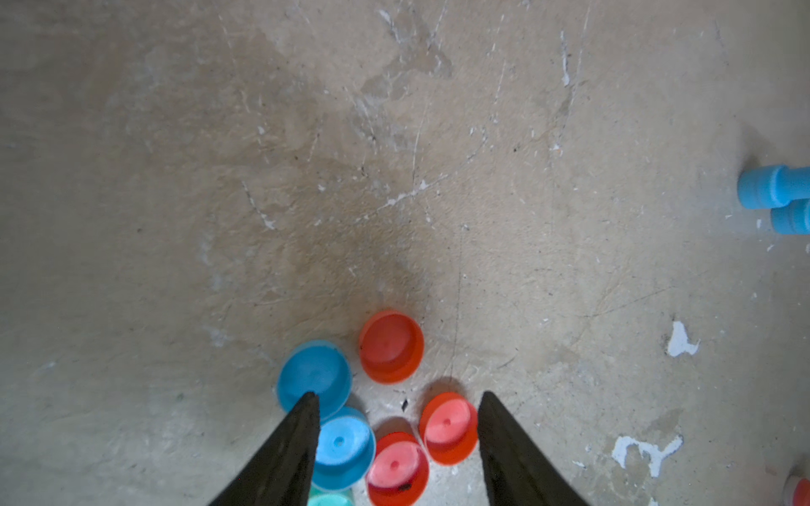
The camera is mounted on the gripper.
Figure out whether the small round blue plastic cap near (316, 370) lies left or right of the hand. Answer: left
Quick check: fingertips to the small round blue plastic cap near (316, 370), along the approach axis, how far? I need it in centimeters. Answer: 1.2 cm
